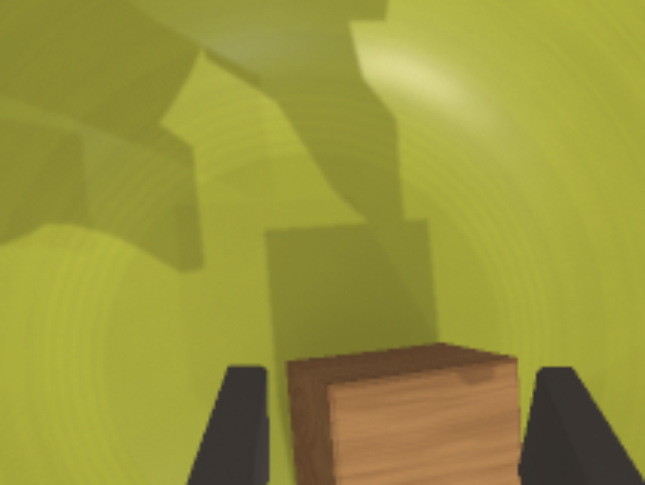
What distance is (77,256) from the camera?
12.8 centimetres

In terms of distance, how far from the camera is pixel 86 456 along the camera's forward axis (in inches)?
5.01

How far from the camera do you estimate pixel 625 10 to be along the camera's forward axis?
0.413 ft

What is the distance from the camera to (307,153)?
14.2 cm

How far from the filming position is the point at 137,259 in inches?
5.22

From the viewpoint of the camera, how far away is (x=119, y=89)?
0.125 m

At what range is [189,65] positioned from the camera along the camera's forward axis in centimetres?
12.9
